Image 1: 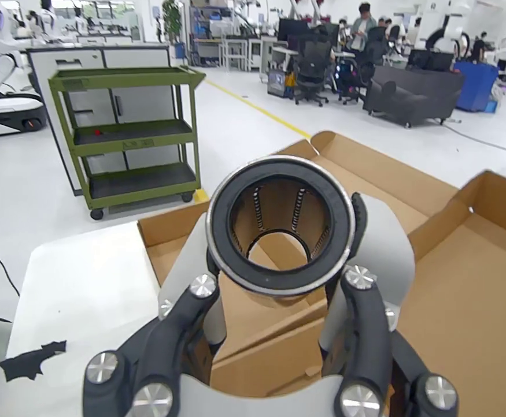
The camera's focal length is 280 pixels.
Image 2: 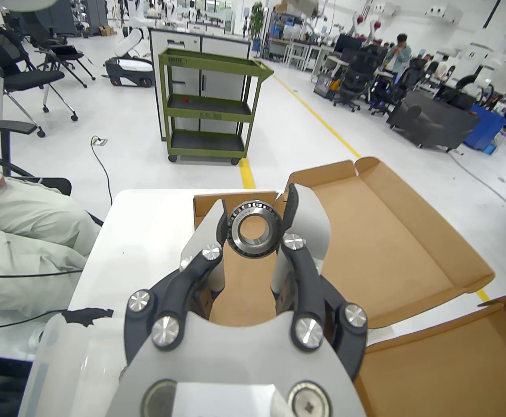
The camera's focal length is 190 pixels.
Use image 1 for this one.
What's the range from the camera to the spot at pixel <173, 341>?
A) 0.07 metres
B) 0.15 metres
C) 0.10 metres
A
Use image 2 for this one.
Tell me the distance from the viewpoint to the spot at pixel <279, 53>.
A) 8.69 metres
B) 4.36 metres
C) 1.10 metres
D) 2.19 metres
B
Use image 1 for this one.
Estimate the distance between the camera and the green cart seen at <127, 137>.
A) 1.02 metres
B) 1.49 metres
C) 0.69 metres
B
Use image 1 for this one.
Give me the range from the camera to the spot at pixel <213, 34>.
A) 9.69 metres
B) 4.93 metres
B
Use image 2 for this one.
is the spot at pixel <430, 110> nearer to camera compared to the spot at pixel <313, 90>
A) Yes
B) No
A
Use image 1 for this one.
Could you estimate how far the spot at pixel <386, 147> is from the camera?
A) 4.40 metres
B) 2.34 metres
B
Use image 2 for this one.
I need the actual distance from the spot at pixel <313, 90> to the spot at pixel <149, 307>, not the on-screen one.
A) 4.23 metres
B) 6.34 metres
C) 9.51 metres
A
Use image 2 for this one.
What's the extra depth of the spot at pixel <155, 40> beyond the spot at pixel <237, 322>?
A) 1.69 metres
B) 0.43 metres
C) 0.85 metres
C
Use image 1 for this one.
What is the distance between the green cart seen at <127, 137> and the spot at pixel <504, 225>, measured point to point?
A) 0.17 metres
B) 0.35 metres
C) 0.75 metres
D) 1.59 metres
D
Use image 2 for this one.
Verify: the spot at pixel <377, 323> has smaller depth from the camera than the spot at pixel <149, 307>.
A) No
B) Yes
A
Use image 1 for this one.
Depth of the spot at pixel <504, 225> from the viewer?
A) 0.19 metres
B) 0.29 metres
B
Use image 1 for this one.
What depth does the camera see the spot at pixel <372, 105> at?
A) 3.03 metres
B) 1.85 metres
A
